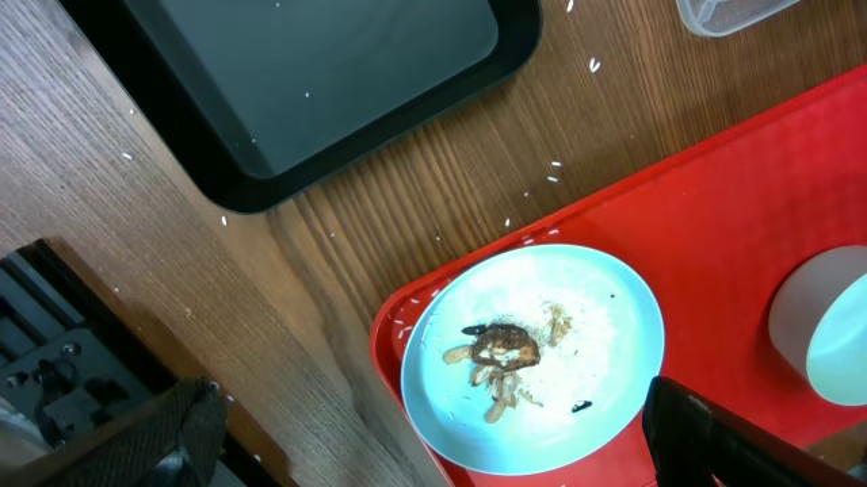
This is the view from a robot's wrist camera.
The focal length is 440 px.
which is closer to the gripper's fingertips, the red tray at <751, 202> or the black tray at <245, 184>? give the object's name. black tray
Horizontally in the image, is the red tray at <751, 202> on the left or the right of the light blue plate at <524, 445>? right
Quick question: up or down in the image to get the gripper closer to the light blue plate at <524, 445>? down
